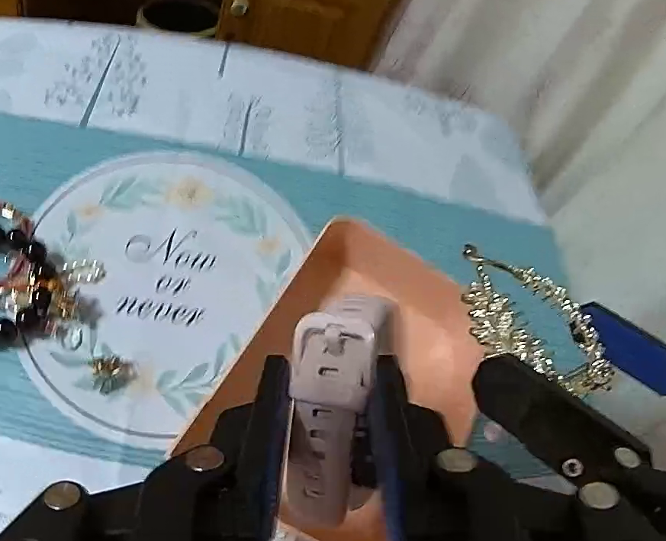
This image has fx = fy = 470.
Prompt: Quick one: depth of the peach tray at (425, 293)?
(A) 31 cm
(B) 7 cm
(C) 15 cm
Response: (A) 31 cm

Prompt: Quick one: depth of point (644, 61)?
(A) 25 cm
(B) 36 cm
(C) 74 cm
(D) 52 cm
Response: (B) 36 cm

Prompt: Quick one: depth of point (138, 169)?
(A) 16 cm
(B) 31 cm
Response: (B) 31 cm

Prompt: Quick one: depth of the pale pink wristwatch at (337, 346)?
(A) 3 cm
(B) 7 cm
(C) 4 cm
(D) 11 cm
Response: (D) 11 cm

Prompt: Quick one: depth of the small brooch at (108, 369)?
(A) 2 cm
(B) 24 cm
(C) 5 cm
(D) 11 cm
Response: (B) 24 cm

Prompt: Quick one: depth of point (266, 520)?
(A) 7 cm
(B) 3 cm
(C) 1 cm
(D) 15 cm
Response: (A) 7 cm

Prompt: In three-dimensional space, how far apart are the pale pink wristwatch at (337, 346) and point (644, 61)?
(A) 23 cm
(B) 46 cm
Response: (B) 46 cm

